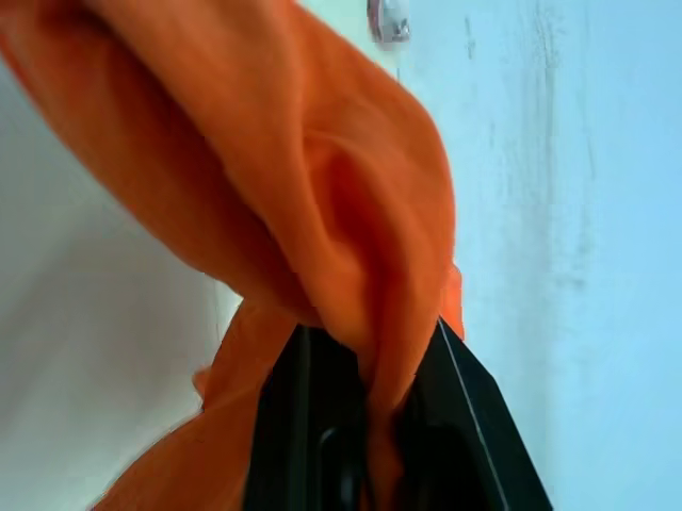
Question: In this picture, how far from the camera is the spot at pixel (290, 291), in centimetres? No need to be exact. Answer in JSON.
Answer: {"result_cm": 7}

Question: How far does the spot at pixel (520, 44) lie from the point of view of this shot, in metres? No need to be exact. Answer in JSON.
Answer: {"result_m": 0.58}

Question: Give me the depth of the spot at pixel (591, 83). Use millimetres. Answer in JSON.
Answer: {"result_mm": 564}

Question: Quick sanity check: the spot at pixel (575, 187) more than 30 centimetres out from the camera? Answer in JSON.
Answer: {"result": true}

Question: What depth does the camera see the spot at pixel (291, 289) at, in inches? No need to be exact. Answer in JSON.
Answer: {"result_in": 3}

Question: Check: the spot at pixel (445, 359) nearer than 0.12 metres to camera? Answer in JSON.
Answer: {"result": true}

